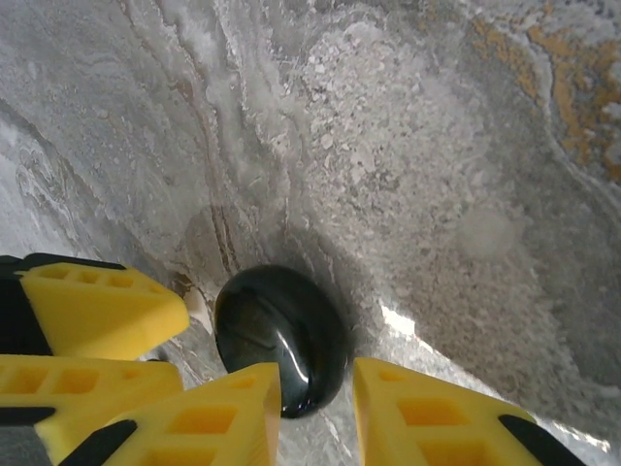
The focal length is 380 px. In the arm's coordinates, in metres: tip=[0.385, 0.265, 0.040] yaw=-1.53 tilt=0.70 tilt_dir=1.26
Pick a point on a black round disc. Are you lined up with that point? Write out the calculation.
Black round disc: at (275, 317)
Going straight down, the gripper lands at: (349, 351)
Gap right in the image ≈ -0.018 m
Gap up in the image ≈ 0.010 m
Image right, in the arm's axes = (cos(yaw), sin(yaw)) = (cos(-1.53), sin(-1.53)) = (0.041, -0.999)
Image up, in the arm's axes = (-sin(yaw), cos(yaw)) = (0.999, 0.041)
Move = gap right · image right + gap up · image up = -0.018 · (0.041, -0.999) + 0.010 · (0.999, 0.041) = (0.009, 0.018) m
Goal = tip + move = (0.385, 0.265) + (0.009, 0.018) = (0.394, 0.283) m
Distance to move = √(0.009² + 0.018²) = 0.02012 m
Lined up (within 0.02 m)? 0.02012 ≥ 0.02, so no
